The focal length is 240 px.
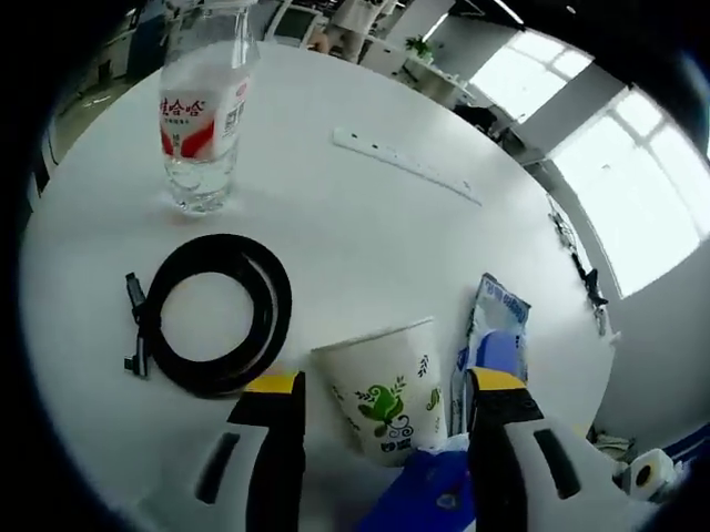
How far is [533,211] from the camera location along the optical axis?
62.8 cm

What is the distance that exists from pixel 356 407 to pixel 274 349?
0.062m

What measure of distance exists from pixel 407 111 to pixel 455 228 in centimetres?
37.0

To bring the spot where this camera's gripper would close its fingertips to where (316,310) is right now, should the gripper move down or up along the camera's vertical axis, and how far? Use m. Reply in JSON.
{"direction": "up", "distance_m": 0.024}

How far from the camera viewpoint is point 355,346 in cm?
10.6

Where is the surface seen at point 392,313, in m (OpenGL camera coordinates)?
(0.012, -0.033, -0.194)

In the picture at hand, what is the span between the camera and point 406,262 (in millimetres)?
228

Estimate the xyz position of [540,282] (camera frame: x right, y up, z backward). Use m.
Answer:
(0.335, -0.017, -0.400)

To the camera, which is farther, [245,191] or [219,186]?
[245,191]

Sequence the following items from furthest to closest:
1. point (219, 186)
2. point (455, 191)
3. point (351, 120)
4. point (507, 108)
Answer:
point (507, 108)
point (455, 191)
point (351, 120)
point (219, 186)

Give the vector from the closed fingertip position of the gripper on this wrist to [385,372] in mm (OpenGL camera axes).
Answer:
(6, 3, 19)

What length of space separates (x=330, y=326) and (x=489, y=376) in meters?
0.114

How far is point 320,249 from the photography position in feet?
0.612

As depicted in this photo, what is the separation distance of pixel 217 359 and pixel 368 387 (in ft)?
0.288

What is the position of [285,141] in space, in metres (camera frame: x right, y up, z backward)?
(-0.106, 0.153, -0.225)

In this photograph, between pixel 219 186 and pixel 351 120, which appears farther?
pixel 351 120

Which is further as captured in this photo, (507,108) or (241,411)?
(507,108)

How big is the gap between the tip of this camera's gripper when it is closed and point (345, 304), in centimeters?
6.3

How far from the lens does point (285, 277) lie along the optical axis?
0.506 feet

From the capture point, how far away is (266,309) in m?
0.137

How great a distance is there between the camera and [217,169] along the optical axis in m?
0.115

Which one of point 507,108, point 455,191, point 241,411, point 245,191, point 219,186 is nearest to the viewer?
point 241,411

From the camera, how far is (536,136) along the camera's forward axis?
1948 millimetres

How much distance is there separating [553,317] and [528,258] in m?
0.133

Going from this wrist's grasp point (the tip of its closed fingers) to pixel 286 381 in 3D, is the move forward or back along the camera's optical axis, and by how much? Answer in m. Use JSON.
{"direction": "back", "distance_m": 0.033}

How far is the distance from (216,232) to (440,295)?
8.33 inches

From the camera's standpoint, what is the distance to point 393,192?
27.1 cm
